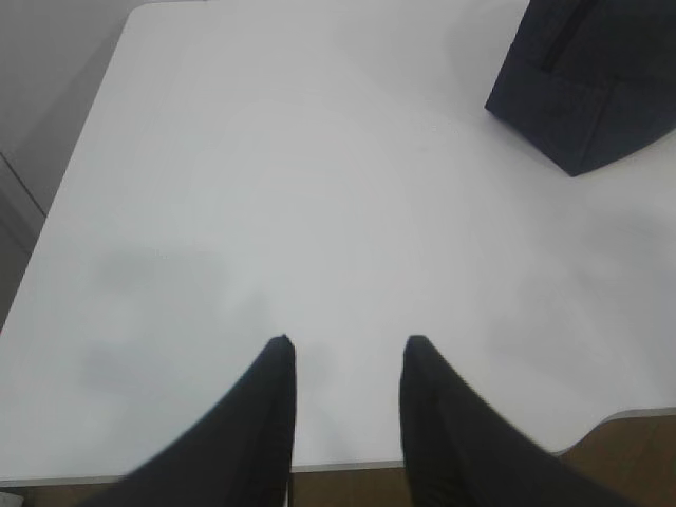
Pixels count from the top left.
Operator: Say the move that gets the fingers lined up with the fabric at pixel (585, 85). No need to be exact. Tell me briefly.
Robot: Jog 20 centimetres right and 4 centimetres up.
Operator: What is the forward (approach-axis) distance from the jaw tips to the fabric at pixel (585, 85)? No need to be exact. Tell me briefly.
Robot: About 35 centimetres, forward only.
